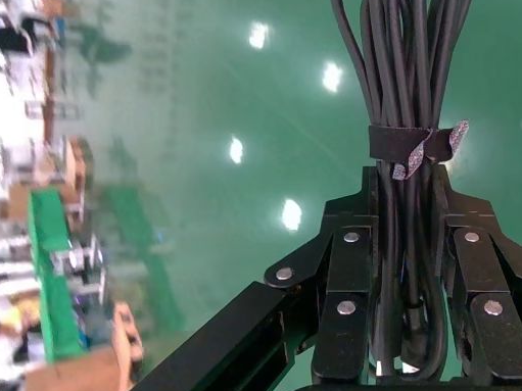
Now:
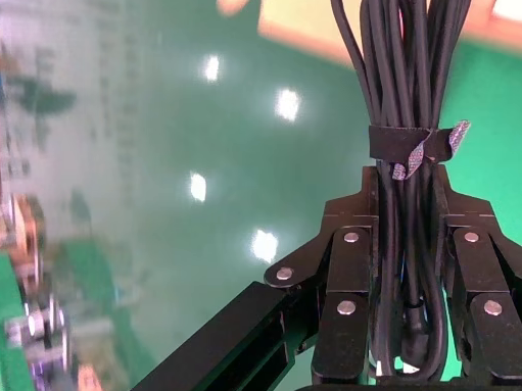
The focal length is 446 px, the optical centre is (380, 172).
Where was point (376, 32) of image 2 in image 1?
moved
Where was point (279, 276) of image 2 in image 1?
on the gripper
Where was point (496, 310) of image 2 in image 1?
on the gripper
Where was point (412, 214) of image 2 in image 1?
moved
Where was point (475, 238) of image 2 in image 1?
on the gripper
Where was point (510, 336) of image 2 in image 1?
on the gripper
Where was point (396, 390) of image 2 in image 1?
on the gripper
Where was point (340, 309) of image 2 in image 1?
on the gripper
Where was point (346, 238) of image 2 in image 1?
on the gripper
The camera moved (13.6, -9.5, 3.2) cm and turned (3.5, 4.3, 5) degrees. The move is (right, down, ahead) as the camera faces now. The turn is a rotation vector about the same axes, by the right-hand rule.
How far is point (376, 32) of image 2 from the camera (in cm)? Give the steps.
In image 1: it moved, so can't triangulate
Depth: about 13.6 cm
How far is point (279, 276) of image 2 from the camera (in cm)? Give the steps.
In image 1: it moves with the camera, so can't triangulate
Depth: about 10.8 cm
